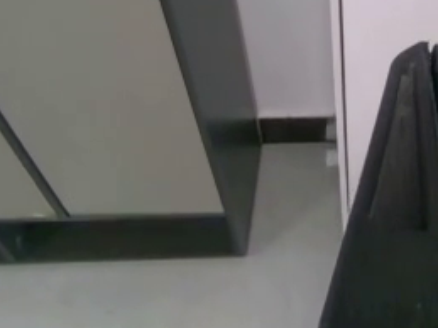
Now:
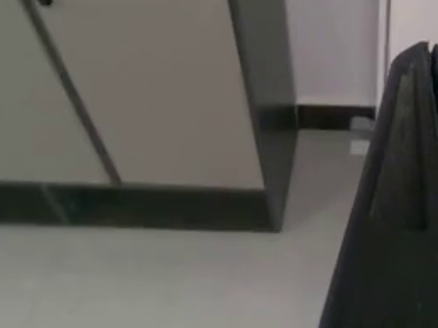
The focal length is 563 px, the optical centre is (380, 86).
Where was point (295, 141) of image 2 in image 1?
[258, 156]
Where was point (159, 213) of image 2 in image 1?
[113, 244]
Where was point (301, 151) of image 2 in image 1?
[266, 167]
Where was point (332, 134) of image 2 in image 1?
[300, 146]
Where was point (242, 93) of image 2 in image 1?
[190, 115]
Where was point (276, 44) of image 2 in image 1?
[229, 58]
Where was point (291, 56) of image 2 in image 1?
[249, 69]
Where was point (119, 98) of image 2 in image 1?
[55, 127]
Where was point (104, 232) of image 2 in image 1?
[54, 267]
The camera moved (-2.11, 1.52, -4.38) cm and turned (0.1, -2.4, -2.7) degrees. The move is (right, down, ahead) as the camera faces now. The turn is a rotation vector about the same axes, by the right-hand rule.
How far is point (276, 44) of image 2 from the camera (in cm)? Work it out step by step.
In image 1: (229, 58)
Lens distortion: small
Corrected for the turn = (229, 58) rotated by (-0.1, 2.4, 2.7) degrees = (255, 53)
Shift in x = 255 - 276 = -21 px
Pixels from centre = 255 - 380 = -125 px
Depth = (focal length × move right - pixels from centre × move ahead) / shift = (563 × (-2.11) - (-125) × (-4.38)) / (-21) = (-1187.93 - 547.5) / (-21) = -1735.43 / (-21) = 82.6 cm
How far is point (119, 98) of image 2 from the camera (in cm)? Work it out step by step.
In image 1: (55, 127)
Lens distortion: small
Corrected for the turn = (55, 127) rotated by (-0.1, 2.4, 2.7) degrees = (84, 113)
Shift in x = 84 - 119 = -35 px
Pixels from centre = 84 - 380 = -296 px
Depth = (focal length × move right - pixels from centre × move ahead) / shift = (563 × (-2.11) - (-296) × (-4.38)) / (-35) = (-1187.93 - 1296.48) / (-35) = -2484.41 / (-35) = 71.0 cm
